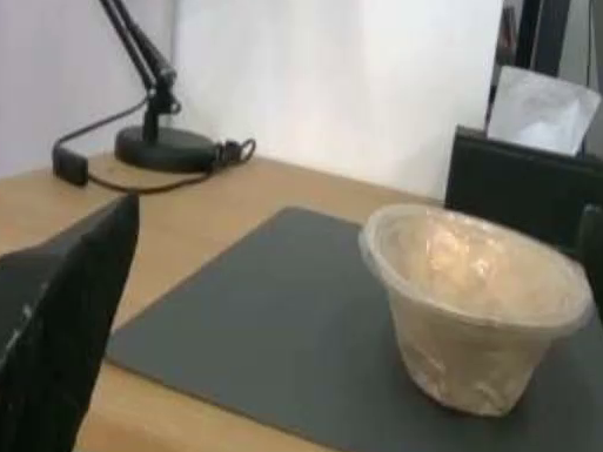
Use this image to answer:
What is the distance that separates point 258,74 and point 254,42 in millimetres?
40

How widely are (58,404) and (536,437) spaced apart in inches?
12.66

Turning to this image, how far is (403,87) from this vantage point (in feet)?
2.943

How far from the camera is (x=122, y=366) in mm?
356

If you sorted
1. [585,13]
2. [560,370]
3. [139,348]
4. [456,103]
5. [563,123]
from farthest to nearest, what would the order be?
1. [585,13]
2. [456,103]
3. [563,123]
4. [560,370]
5. [139,348]

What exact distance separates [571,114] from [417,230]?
39.9cm

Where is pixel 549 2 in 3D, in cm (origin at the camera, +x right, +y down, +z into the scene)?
(40.2, -27.1, 91.3)

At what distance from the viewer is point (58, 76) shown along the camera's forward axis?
1.040 meters

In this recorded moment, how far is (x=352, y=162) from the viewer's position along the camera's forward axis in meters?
0.937

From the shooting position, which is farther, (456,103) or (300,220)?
(456,103)

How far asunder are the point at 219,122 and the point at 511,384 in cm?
74.6

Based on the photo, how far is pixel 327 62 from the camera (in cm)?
92.8

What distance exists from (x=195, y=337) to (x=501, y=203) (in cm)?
46.4

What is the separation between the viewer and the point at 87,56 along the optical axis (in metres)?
1.017

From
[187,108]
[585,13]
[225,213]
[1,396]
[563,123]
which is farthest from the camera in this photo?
[585,13]

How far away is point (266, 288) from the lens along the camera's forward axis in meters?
0.484

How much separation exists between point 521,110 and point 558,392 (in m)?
0.415

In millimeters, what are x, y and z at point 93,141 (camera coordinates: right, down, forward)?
(-371, -113, 1026)

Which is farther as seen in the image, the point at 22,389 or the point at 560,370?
the point at 560,370

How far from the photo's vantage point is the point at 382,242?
40.3 cm

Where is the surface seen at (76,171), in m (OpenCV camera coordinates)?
(-0.258, -0.046, 0.660)

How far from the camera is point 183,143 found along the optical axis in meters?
0.817

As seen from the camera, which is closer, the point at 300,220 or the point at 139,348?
the point at 139,348
